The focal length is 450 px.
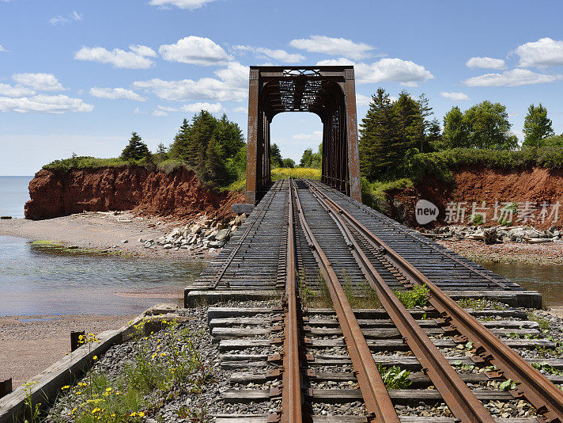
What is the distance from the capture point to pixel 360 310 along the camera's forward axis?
6248 millimetres

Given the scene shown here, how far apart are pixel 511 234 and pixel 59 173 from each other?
4697cm

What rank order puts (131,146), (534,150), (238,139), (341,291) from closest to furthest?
(341,291) → (534,150) → (131,146) → (238,139)

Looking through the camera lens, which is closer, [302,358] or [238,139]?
[302,358]

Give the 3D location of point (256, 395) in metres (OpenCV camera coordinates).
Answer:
(-0.23, 1.66, 4.08)

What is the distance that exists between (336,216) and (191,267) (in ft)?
40.6

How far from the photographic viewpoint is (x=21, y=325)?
13743 millimetres

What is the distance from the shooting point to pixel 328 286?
287 inches

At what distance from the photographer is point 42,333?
12.7 metres

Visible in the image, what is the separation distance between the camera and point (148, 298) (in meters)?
17.8

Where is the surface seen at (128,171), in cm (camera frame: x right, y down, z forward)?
(-1669, -436, 4908)

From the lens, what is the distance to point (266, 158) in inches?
1365

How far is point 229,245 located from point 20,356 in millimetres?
5523

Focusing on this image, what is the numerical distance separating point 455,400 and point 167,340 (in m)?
3.84

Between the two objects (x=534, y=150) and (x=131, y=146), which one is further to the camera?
(x=131, y=146)

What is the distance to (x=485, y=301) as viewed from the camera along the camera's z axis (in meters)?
6.98

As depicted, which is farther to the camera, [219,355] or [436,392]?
[219,355]

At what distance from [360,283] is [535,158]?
3203 centimetres

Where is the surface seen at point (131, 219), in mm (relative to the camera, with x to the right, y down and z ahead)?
(-14960, 749, 44924)

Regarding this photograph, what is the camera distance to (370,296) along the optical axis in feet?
22.8

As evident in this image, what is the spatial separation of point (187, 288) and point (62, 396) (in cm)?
280

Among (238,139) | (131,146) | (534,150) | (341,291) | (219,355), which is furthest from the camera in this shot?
(238,139)

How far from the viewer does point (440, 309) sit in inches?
244
